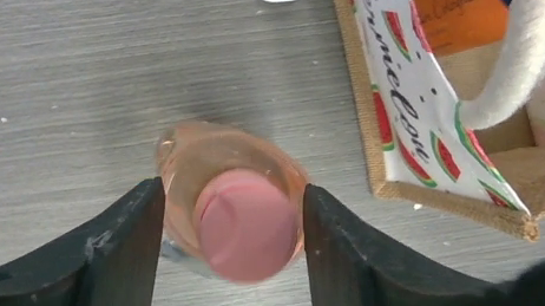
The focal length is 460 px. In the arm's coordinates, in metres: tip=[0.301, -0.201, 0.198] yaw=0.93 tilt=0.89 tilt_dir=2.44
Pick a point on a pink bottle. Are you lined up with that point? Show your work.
Pink bottle: at (241, 223)
Going straight down, the gripper lands at: (231, 192)
Error right in the picture ≈ 0.001 m
Error up in the picture ≈ -0.007 m
Picture right, in the arm's axes = (cos(yaw), sin(yaw)) = (cos(0.93), sin(0.93)) = (0.598, 0.802)
Picture up, in the arm's axes = (-sin(yaw), cos(yaw)) = (-0.802, 0.598)
Move = error right × picture right + error up × picture up = 0.001 × (0.598, 0.802) + (-0.007) × (-0.802, 0.598) = (0.006, -0.003) m
New position = tip + move = (0.301, -0.201) + (0.006, -0.003) = (0.307, -0.204) m
Length of the move = √(0.006² + (-0.003)²) = 0.007 m
Lined up (within 0.02 m)? 0.007 < 0.02, so yes
